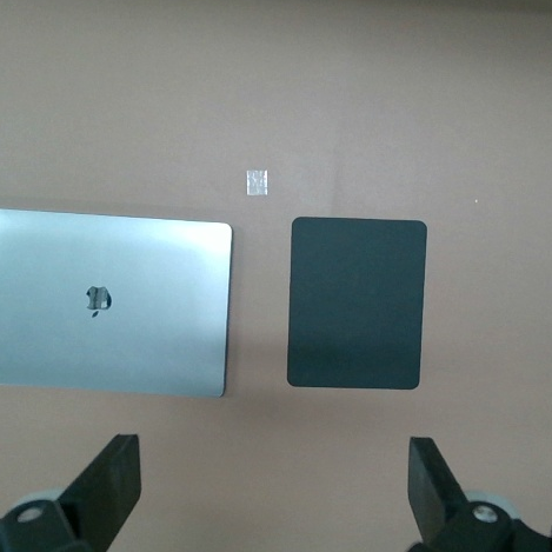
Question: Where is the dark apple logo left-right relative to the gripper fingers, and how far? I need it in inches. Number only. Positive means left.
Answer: 9.2

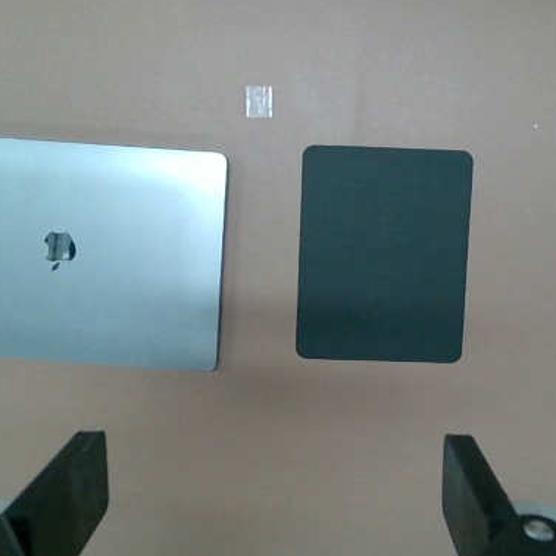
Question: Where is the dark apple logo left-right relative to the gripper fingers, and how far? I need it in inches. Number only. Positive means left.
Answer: 9.0

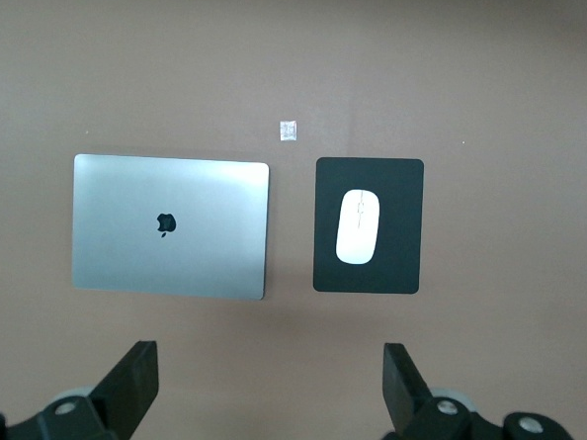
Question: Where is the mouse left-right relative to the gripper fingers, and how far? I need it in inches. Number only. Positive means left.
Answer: -4.1

